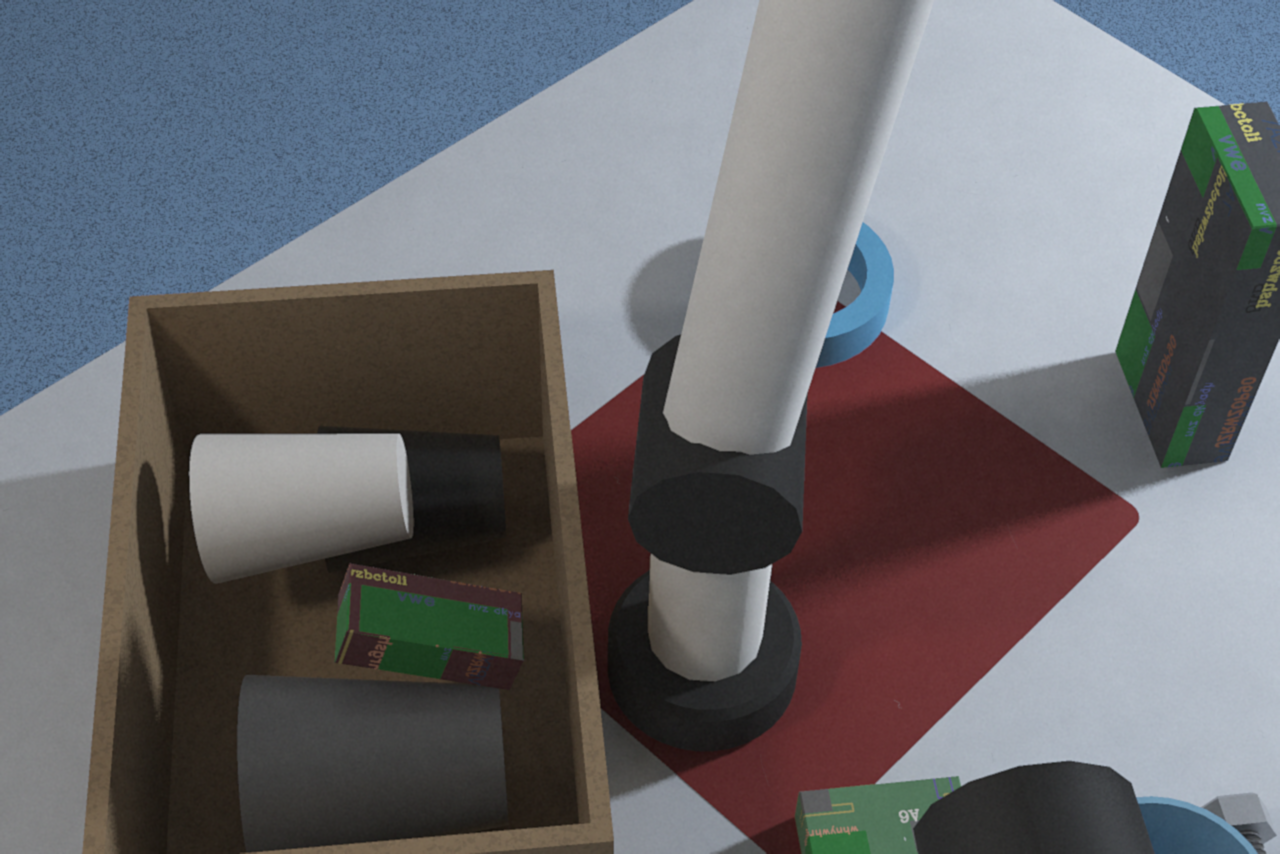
**How far does the camera sit from the box seen at [1208, 288]?
[1] 0.087 meters [2] 0.909 meters [3] 0.416 meters [4] 0.190 meters**
[2]

**How far does the camera sit from the cup seen at [367, 761]?
[1] 0.788 meters [2] 0.491 meters**
[1]

**How far does the camera sit from the spot at [487, 426]?
[1] 1.511 meters [2] 0.984 meters [3] 0.640 meters [4] 0.417 meters**
[2]

**How far does the camera sit from the spot at [734, 598]?
[1] 1.740 meters [2] 0.817 meters**
[2]

**How far does the camera sit from the spot at [1203, 798]?
[1] 0.873 meters [2] 0.412 meters**
[1]

**How far does the camera sit from the spot at [1277, 113]?
[1] 2.273 meters [2] 1.167 meters**
[1]

**Work out how far the spot at [538, 694] is from the camera's viewpoint.
[1] 0.897 meters [2] 0.558 meters [3] 0.347 meters [4] 1.443 meters**
[1]

**Need depth of the spot at [489, 562] from the camera.
[1] 0.944 meters [2] 1.606 meters**
[1]

